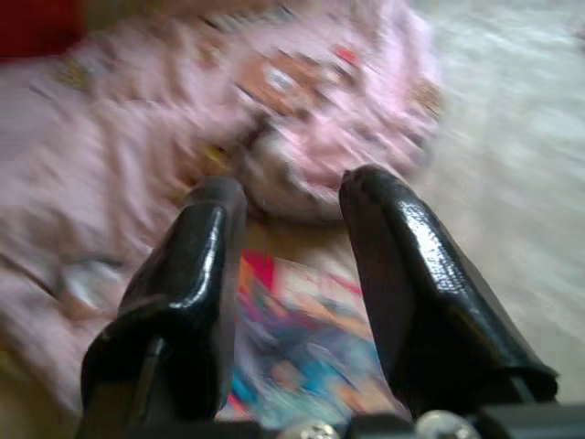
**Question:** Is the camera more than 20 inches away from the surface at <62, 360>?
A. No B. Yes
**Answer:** A

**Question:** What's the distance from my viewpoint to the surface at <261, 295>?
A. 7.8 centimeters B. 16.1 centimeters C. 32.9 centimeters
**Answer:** C

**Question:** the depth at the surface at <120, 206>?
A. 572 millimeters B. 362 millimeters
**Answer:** B

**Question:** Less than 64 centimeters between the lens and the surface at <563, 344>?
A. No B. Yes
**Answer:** B

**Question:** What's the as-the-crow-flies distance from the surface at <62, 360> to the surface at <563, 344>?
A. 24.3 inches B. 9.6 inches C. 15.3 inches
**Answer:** C

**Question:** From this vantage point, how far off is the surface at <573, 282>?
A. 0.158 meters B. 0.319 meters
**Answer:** B

